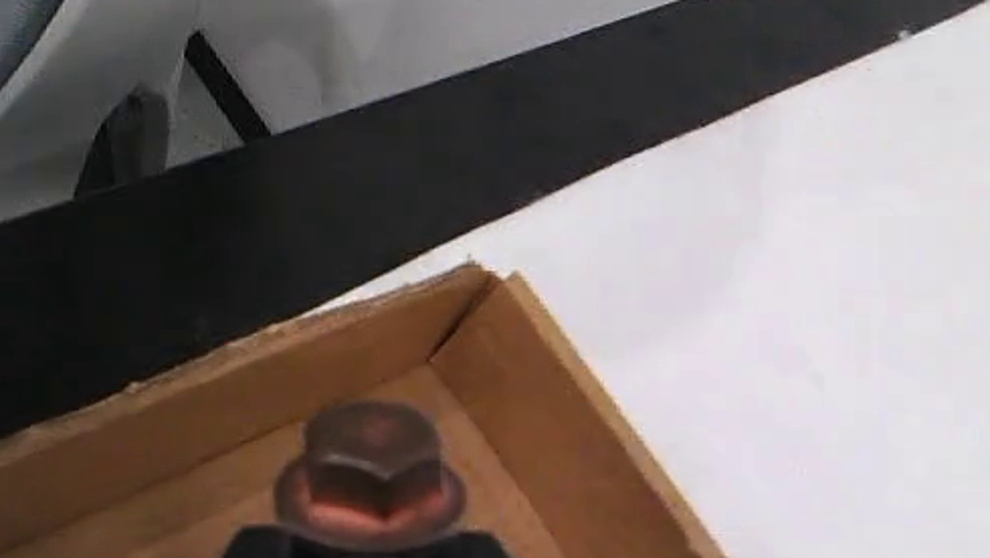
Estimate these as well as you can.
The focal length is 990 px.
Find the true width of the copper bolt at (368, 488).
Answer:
1.9 centimetres
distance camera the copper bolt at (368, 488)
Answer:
10.2 centimetres
